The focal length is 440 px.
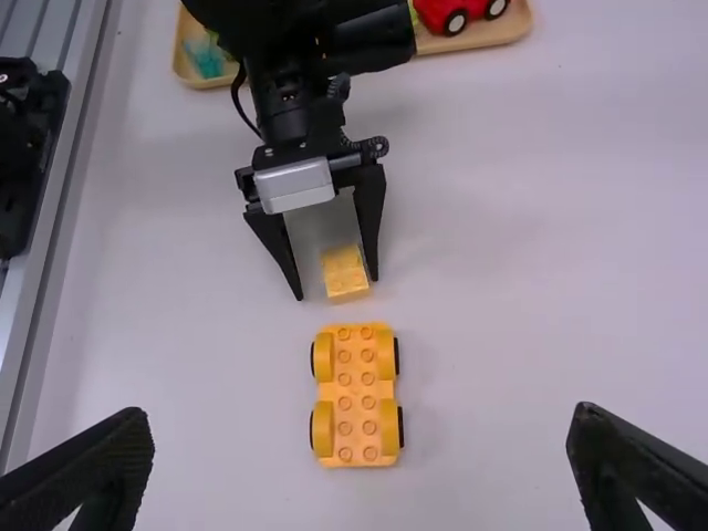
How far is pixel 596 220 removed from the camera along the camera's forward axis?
34.8 centimetres

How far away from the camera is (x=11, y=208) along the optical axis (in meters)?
0.35

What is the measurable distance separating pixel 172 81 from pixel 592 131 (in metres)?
0.42

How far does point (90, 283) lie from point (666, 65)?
0.56 meters

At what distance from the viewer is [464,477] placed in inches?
11.11

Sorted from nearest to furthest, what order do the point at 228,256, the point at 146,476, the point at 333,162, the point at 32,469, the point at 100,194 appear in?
the point at 32,469
the point at 146,476
the point at 333,162
the point at 228,256
the point at 100,194

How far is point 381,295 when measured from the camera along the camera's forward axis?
0.34 meters

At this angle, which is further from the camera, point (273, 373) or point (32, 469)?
point (273, 373)

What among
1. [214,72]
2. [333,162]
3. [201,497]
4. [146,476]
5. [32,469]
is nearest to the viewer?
[32,469]

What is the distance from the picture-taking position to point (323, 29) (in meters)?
0.27

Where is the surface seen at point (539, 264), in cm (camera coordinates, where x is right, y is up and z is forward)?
(14.3, 0.5, 33.7)

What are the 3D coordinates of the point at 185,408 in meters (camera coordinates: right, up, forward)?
(-0.126, -0.102, 0.319)

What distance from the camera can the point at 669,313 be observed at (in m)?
0.31

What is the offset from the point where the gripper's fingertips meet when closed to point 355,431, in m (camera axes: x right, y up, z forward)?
(-0.001, -0.069, 0.185)

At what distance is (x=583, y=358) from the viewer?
305 millimetres

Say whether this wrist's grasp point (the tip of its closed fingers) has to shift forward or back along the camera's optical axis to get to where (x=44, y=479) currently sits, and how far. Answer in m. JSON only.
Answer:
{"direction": "back", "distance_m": 0.030}

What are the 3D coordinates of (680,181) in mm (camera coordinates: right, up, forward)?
(269, 73, 355)

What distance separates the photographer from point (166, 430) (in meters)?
0.31

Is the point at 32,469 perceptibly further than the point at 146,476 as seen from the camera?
No

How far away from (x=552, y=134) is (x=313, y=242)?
0.23 metres

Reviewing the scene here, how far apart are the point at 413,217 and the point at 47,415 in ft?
1.06

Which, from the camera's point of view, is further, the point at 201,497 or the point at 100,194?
the point at 100,194

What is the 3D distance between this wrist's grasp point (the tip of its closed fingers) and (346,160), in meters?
0.20

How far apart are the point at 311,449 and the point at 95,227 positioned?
280mm

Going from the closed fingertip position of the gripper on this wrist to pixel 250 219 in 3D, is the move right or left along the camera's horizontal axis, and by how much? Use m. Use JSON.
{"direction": "left", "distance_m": 0.071}

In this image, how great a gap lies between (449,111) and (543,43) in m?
0.13

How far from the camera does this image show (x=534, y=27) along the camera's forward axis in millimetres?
444
